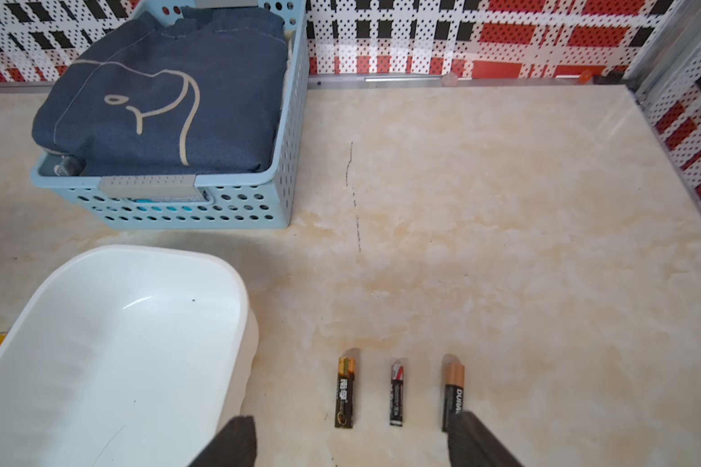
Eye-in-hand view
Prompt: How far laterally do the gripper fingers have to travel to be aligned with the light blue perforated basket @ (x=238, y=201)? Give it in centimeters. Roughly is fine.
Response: left 10 cm

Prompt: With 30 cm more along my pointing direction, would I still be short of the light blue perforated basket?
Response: no

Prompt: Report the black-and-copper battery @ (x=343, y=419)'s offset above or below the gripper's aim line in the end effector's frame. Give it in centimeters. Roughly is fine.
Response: down 11 cm

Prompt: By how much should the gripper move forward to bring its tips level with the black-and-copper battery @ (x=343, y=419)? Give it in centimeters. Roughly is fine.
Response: 10 cm

